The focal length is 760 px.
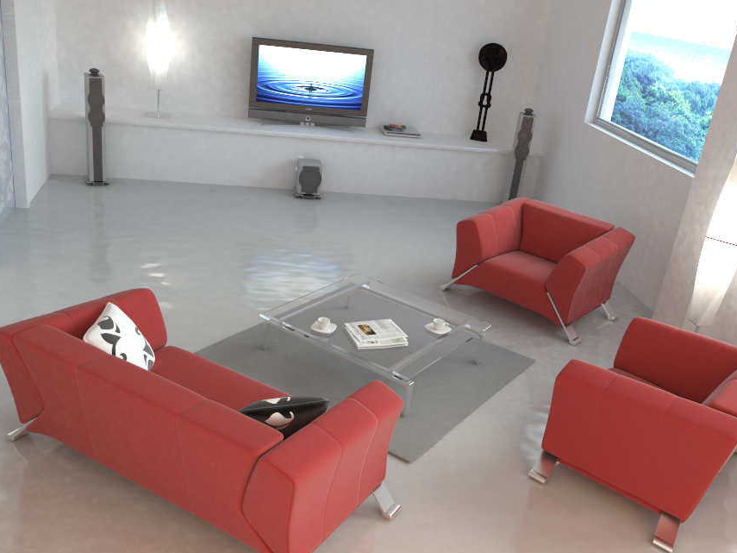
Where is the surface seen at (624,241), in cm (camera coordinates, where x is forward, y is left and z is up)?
(611, -204, 28)

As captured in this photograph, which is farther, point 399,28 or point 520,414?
point 399,28

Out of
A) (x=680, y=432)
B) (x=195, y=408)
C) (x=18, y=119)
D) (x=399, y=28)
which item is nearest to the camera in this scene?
(x=195, y=408)

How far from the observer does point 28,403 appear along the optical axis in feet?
12.2

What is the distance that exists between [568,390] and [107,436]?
230cm

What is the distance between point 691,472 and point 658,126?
411cm

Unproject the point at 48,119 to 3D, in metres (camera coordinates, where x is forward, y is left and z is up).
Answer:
(8.04, 3.34, 1.64)

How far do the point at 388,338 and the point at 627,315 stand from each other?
2648 millimetres

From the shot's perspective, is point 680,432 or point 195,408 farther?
point 680,432

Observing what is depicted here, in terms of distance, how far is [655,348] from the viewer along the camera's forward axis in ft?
15.0

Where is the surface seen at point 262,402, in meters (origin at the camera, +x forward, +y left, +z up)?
(3.28, 0.46, -0.54)

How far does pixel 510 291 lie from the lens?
6.02 m

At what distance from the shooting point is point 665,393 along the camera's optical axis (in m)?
3.78

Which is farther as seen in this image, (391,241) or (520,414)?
(391,241)

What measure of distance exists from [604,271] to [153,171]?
4.99 metres

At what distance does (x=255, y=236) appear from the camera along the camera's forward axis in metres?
7.19

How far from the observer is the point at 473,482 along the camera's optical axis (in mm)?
4091

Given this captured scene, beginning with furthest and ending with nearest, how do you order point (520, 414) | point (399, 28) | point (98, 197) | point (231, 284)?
1. point (399, 28)
2. point (98, 197)
3. point (231, 284)
4. point (520, 414)

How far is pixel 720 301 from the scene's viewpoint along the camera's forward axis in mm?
5353

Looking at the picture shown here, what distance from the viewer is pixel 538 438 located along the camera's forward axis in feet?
15.0

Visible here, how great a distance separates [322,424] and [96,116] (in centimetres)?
571

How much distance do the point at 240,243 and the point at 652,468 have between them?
4281 mm

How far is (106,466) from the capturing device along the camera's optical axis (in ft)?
11.8
